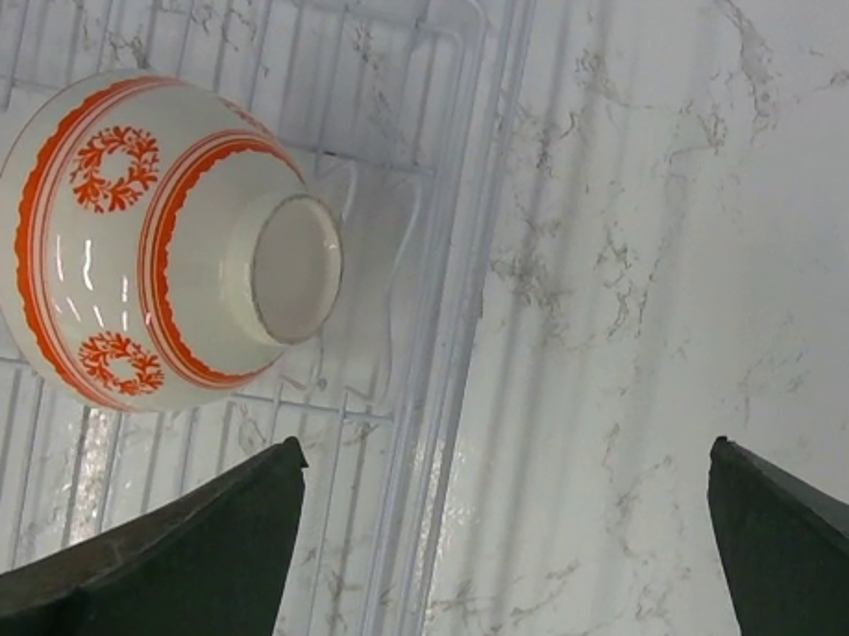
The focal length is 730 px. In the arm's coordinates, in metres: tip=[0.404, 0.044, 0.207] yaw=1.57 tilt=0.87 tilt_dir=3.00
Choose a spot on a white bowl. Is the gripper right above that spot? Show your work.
White bowl: at (165, 248)
Going straight down, the gripper lands at: (439, 403)
Offset right in the image ≈ -0.084 m
Offset up in the image ≈ 0.053 m
Image right, in the arm's axes = (cos(yaw), sin(yaw)) = (cos(1.57), sin(1.57)) = (0.001, 1.000)
Image up, in the arm's axes = (-sin(yaw), cos(yaw)) = (-1.000, 0.001)
Move = offset right · image right + offset up · image up = -0.084 · (0.001, 1.000) + 0.053 · (-1.000, 0.001) = (-0.053, -0.084) m
Target = tip + move = (0.404, 0.044) + (-0.053, -0.084) = (0.351, -0.040) m
Distance to move = √((-0.053)² + (-0.084)²) = 0.099 m
Lined up (within 0.02 m)? 0.099 ≥ 0.02, so no
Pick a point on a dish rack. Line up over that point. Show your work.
Dish rack: at (370, 37)
Going straight down, the gripper lands at: (439, 403)
Offset right in the image ≈ -0.030 m
Offset up in the image ≈ 0.166 m
Image right, in the arm's axes = (cos(yaw), sin(yaw)) = (cos(1.57), sin(1.57)) = (0.001, 1.000)
Image up, in the arm's axes = (-sin(yaw), cos(yaw)) = (-1.000, 0.001)
Move = offset right · image right + offset up · image up = -0.030 · (0.001, 1.000) + 0.166 · (-1.000, 0.001) = (-0.166, -0.030) m
Target = tip + move = (0.404, 0.044) + (-0.166, -0.030) = (0.238, 0.014) m
Distance to move = √((-0.166)² + (-0.030)²) = 0.169 m
Lined up before the move (within 0.02 m)? 0.169 ≥ 0.02, so no
